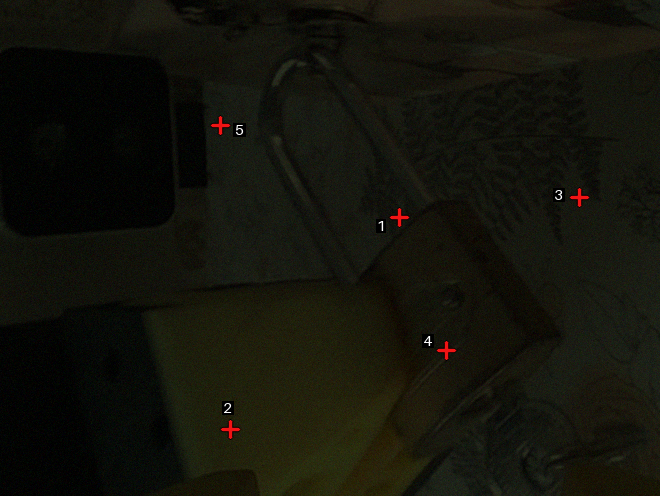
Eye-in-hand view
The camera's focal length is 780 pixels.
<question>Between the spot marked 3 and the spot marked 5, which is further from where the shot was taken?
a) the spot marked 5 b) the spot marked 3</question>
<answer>a</answer>
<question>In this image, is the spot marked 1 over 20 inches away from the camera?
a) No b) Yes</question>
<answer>a</answer>
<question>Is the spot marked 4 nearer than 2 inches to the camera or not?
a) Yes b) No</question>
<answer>b</answer>
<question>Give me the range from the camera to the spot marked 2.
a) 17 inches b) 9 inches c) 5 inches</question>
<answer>c</answer>
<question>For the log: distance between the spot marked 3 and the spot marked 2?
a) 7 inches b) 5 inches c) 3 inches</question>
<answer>b</answer>
